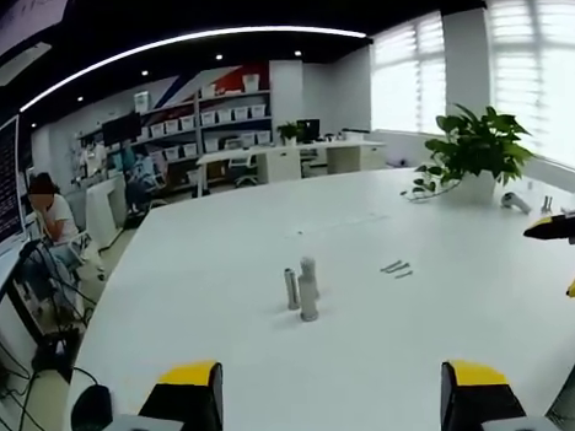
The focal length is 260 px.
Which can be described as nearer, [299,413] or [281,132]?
[299,413]

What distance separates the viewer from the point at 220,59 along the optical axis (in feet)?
15.556

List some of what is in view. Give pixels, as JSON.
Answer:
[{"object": "pins", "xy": [300, 287]}]

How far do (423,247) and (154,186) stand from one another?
14.661ft

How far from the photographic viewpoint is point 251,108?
4972 mm

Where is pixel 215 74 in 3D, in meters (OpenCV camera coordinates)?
(-1.619, -3.040, 4.844)

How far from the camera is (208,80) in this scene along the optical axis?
485.1 centimetres

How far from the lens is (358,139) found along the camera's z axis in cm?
371.8

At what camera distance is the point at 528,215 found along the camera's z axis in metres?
0.619

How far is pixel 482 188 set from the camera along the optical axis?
2.390ft

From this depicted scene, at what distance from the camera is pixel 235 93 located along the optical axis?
4792 mm

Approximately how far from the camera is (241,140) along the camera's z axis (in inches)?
197.17

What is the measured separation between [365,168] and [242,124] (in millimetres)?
2857

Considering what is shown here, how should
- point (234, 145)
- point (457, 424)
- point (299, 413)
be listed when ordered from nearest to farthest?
point (457, 424) → point (299, 413) → point (234, 145)

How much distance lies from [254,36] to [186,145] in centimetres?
254.5

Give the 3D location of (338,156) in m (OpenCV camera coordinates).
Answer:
(0.764, -0.925, 3.904)

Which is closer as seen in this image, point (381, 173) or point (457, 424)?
point (457, 424)

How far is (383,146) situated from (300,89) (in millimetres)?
2749
